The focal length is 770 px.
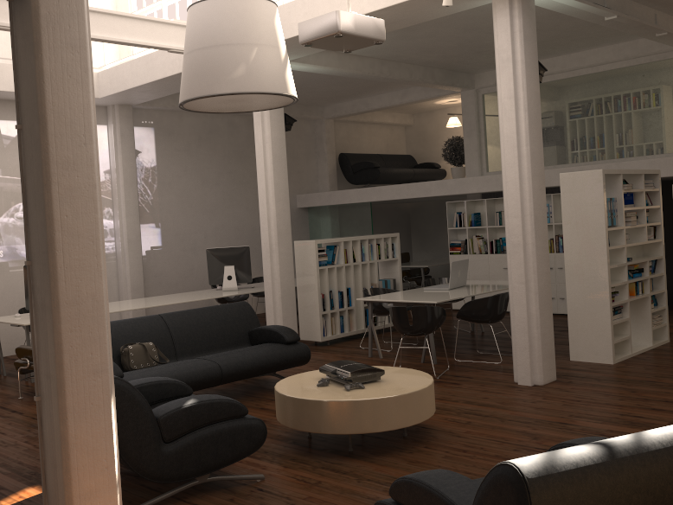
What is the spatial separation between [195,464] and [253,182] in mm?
13537

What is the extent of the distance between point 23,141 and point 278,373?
6.86 meters

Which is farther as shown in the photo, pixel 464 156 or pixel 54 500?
pixel 464 156

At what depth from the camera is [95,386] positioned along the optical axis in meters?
5.28

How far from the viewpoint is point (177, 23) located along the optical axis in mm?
11693

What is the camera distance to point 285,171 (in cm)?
1312

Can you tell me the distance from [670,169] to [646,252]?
2.27 m

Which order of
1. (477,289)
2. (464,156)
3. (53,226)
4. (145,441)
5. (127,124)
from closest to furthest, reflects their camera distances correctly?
1. (53,226)
2. (145,441)
3. (477,289)
4. (127,124)
5. (464,156)

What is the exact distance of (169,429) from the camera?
20.1 feet

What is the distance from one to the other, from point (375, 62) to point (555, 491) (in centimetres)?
1251

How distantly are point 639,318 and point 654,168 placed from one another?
3.42 metres

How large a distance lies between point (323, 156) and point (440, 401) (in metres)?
12.5

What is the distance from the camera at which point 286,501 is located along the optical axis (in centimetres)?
617

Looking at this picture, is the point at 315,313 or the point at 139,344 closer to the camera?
the point at 139,344

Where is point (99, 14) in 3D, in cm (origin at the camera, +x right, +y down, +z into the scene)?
(-340, -341, 1077)

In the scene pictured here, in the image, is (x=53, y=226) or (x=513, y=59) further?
(x=513, y=59)

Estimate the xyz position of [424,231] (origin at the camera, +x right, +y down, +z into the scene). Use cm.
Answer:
(267, -65, 2361)

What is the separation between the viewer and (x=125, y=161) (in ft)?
53.3

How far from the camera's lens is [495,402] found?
904 cm

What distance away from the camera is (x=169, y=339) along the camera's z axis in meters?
10.0

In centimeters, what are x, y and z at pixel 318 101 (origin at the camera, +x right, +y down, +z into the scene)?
(-46, -390, 1975)

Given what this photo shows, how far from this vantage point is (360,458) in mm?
7195

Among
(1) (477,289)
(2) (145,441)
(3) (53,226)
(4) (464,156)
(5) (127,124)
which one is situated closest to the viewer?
(3) (53,226)
